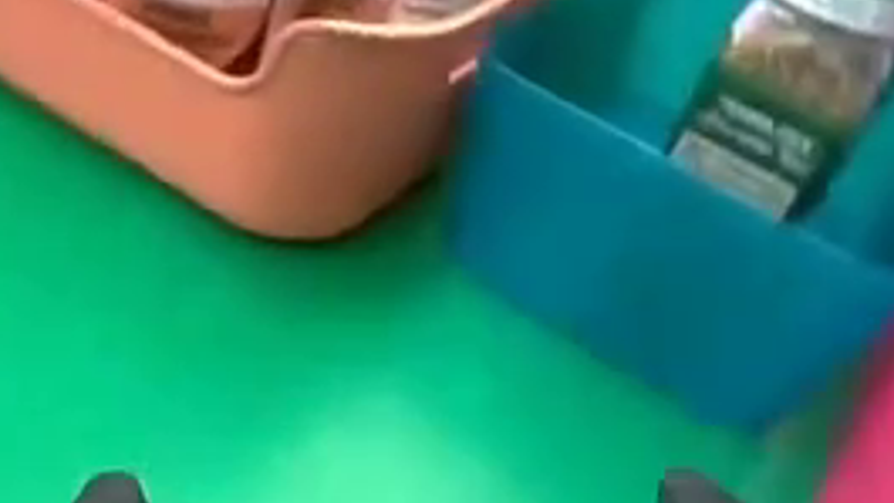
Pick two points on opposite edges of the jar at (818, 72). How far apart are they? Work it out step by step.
Physical size ≈ 4.3 cm
Endpoints: (732, 25), (874, 103)
Apparent size = √((874 − 732)² + (103 − 25)²) = 162 px
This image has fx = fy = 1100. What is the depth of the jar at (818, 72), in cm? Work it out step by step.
Depth = focal length × physical size / apparent size = 1100 × 4.3 / 162 = 29.2 cm
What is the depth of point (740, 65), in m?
0.304
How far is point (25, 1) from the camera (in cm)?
32.0
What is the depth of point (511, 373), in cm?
31.7
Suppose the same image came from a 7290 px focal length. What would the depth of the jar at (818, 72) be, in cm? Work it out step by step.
Depth = focal length × physical size / apparent size = 7290 × 4.3 / 162 = 193.5 cm
